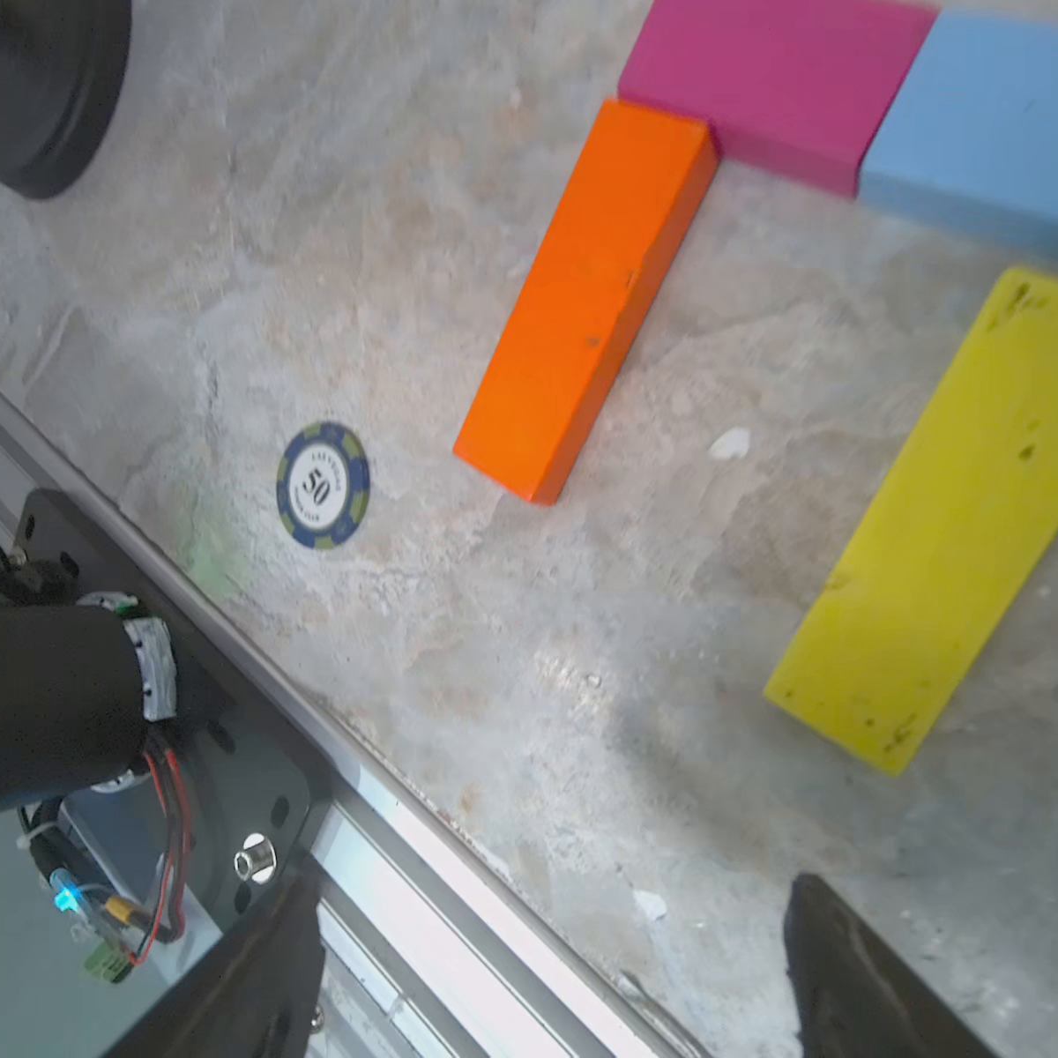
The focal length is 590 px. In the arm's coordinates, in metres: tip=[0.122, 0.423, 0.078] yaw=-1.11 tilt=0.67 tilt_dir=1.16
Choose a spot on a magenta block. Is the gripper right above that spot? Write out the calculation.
Magenta block: pixel (786, 71)
Where the gripper would land: (663, 780)
Error right in the picture ≈ 0.032 m
Error up in the picture ≈ 0.148 m
Picture right, in the arm's axes = (cos(yaw), sin(yaw)) = (cos(-1.11), sin(-1.11)) = (0.445, -0.896)
Picture up, in the arm's axes = (-sin(yaw), cos(yaw)) = (0.896, 0.445)
Move = error right * picture right + error up * picture up = 0.032 * (0.445, -0.896) + 0.148 * (0.896, 0.445) = (0.147, 0.037) m
Goal = tip + move = (0.122, 0.423) + (0.147, 0.037) = (0.269, 0.460) m
Distance to move = sqrt(0.147^2 + 0.037^2) = 0.152 m
Lined up (within 0.02 m)? 0.152 >= 0.02, so no
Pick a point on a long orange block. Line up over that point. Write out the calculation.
Long orange block: pixel (651, 160)
Where the gripper would land: (663, 780)
Error right in the picture ≈ 0.002 m
Error up in the picture ≈ 0.140 m
Picture right, in the arm's axes = (cos(yaw), sin(yaw)) = (cos(-1.11), sin(-1.11)) = (0.445, -0.896)
Picture up, in the arm's axes = (-sin(yaw), cos(yaw)) = (0.896, 0.445)
Move = error right * picture right + error up * picture up = 0.002 * (0.445, -0.896) + 0.140 * (0.896, 0.445) = (0.126, 0.061) m
Goal = tip + move = (0.122, 0.423) + (0.126, 0.061) = (0.248, 0.484) m
Distance to move = sqrt(0.126^2 + 0.061^2) = 0.140 m
Already lined up (within 0.02 m)? 0.140 >= 0.02, so no
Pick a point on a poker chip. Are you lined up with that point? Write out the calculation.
Poker chip: pixel (321, 468)
Where the gripper would land: (663, 780)
Error right in the picture ≈ -0.117 m
Error up in the picture ≈ 0.082 m
Picture right, in the arm's axes = (cos(yaw), sin(yaw)) = (cos(-1.11), sin(-1.11)) = (0.445, -0.896)
Picture up, in the arm's axes = (-sin(yaw), cos(yaw)) = (0.896, 0.445)
Move = error right * picture right + error up * picture up = -0.117 * (0.445, -0.896) + 0.082 * (0.896, 0.445) = (0.021, 0.141) m
Goal = tip + move = (0.122, 0.423) + (0.021, 0.141) = (0.143, 0.564) m
Distance to move = sqrt(0.021^2 + 0.141^2) = 0.143 m
Lined up (within 0.02 m)? 0.143 >= 0.02, so no
